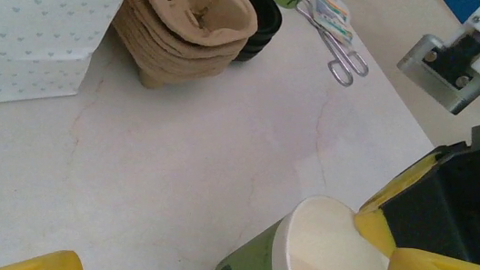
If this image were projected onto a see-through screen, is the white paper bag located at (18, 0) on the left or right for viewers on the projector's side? Left.
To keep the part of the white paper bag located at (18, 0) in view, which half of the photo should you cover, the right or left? Right.
